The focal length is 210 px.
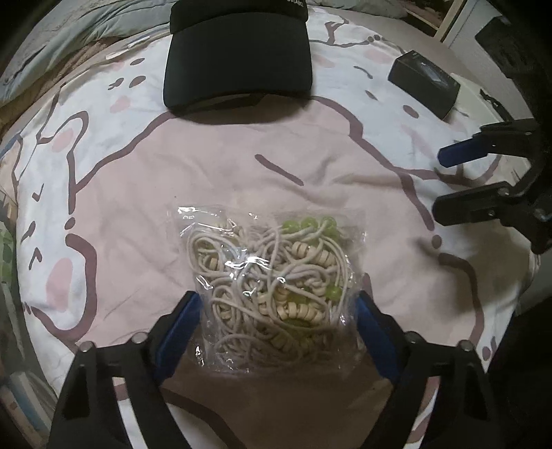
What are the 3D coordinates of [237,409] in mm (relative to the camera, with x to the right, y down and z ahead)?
(-22, 102, 92)

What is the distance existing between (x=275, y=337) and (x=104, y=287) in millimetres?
118

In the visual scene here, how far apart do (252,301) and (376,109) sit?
0.718 ft

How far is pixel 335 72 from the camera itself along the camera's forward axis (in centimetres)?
19.5

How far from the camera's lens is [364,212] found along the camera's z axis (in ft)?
0.441

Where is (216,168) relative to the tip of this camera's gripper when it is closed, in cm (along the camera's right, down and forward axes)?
(-4.0, -8.2, 0.8)

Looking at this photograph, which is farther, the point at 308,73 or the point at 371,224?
the point at 308,73

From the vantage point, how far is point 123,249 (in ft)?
0.380

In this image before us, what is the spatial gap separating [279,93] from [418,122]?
17.2 cm

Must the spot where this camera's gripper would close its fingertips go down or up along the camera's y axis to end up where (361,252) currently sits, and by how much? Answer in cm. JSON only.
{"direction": "up", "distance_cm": 2.4}

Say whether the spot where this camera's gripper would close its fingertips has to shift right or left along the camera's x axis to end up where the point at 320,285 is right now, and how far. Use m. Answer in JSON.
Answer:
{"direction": "right", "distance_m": 0.023}

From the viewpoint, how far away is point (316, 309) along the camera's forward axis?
10.0 cm

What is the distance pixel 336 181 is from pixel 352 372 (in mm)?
127

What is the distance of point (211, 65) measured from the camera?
0.127 metres

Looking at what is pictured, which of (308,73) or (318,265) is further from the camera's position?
(308,73)

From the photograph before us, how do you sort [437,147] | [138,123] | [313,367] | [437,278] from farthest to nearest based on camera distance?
[437,147], [138,123], [437,278], [313,367]

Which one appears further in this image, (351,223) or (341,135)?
(341,135)

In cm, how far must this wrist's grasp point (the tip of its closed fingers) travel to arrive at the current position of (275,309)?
3.3

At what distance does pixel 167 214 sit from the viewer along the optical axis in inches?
4.94

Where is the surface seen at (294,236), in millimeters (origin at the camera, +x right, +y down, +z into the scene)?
(11, 0, 110)

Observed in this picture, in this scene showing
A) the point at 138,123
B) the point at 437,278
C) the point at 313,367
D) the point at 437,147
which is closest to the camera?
the point at 313,367

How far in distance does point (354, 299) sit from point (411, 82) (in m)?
0.297

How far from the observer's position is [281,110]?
0.529 ft

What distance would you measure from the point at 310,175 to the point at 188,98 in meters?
0.118

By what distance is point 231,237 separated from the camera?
0.380 ft

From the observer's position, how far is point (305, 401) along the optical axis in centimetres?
9.5

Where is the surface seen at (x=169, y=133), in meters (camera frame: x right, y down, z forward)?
(-0.088, -0.085, 0.146)
